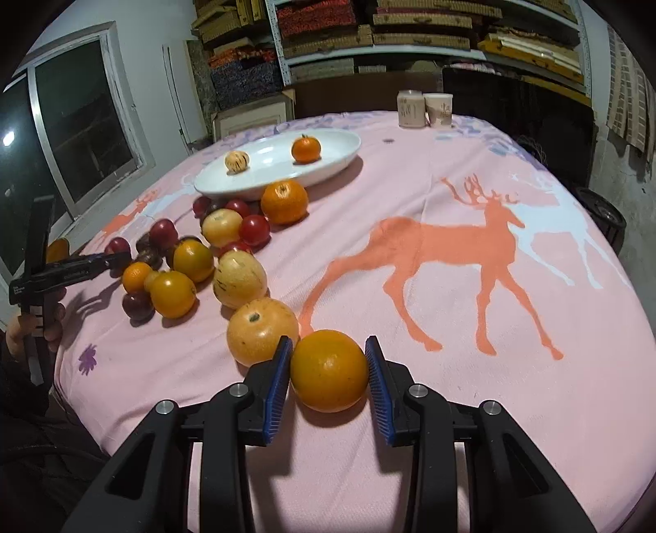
### Can you tell how far the spot at 264,328 is from the camera? (Unit: centimeters)
12.6 centimetres

### Let me know how far beyond the spot at 266,397 the spot at 427,238 sits along the viewing direction. (Unit: centimeters)
12.6 centimetres

### What distance is the spot at 396,383 from the camera at? (Unit: centimeters)
8.1 centimetres

### The spot at 292,383 and the spot at 169,396: which is further from the camera?
The spot at 169,396

### Find the distance between the spot at 276,199 and the camera. (Unit: centimeters)
22.8 centimetres

### Please estimate how far the spot at 264,328 lies from the spot at 276,199. (Unit: centimeters)
14.4 centimetres

